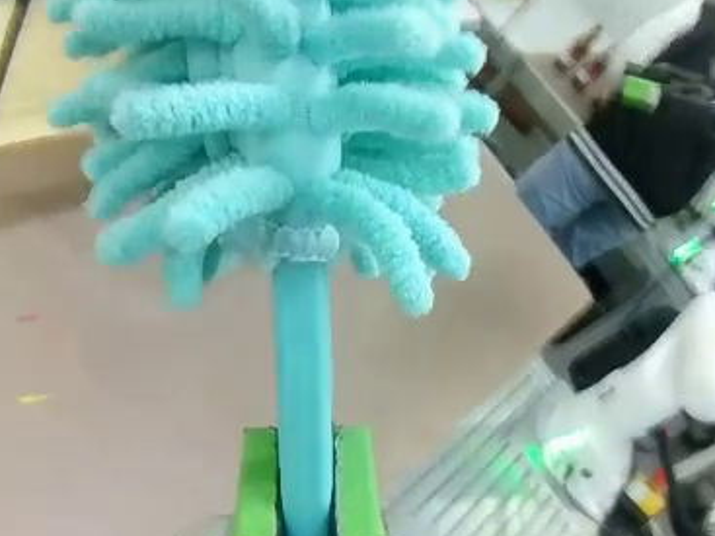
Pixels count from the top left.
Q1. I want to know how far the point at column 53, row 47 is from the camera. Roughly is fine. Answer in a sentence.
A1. Measured from the camera, the point at column 53, row 47 is 641 mm away.

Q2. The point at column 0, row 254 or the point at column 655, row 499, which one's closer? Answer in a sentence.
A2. Of the point at column 655, row 499 and the point at column 0, row 254, the lower depth value goes to the point at column 0, row 254.

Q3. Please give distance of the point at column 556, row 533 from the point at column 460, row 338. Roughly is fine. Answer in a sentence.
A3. The real-world distance between the point at column 556, row 533 and the point at column 460, row 338 is approximately 403 mm.

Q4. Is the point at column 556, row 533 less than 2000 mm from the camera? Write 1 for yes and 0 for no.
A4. 1

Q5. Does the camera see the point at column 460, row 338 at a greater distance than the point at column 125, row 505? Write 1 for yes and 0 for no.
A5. 1

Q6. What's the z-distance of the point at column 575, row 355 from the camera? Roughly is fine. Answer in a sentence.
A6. Measured from the camera, the point at column 575, row 355 is 2435 mm away.

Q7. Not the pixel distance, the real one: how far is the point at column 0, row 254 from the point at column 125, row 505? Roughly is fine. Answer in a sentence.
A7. The Euclidean distance from the point at column 0, row 254 to the point at column 125, row 505 measures 286 mm.

